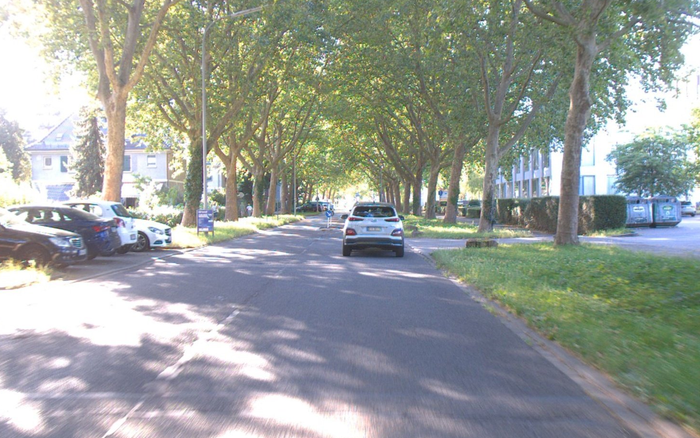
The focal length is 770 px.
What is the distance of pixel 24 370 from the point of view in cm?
727

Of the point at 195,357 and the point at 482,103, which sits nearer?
the point at 195,357

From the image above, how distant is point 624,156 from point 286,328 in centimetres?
6892

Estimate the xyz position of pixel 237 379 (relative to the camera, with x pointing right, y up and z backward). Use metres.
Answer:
(-0.98, -1.33, -6.84)

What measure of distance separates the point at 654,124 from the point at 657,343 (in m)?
69.4

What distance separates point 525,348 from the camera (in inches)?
331

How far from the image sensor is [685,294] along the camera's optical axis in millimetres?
10705

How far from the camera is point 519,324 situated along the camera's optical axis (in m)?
10.1

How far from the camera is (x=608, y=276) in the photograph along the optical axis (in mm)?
13015

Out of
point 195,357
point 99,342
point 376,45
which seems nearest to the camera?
point 195,357

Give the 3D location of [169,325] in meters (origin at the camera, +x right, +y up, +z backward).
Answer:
(-2.29, -1.30, -9.99)

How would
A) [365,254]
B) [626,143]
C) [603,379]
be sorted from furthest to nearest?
[626,143], [365,254], [603,379]

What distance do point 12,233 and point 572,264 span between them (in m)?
12.3

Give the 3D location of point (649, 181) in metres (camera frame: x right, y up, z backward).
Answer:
(27.35, 3.29, -69.69)

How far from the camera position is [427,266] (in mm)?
19432

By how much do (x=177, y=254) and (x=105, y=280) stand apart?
27.4 feet

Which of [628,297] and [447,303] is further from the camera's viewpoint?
[447,303]

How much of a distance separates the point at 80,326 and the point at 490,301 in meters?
6.19

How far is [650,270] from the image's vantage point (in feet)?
45.2

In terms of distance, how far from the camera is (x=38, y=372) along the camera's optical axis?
726 centimetres

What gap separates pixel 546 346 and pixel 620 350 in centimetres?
103

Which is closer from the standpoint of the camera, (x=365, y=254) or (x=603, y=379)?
(x=603, y=379)

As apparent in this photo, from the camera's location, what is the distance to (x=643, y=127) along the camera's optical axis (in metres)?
71.2
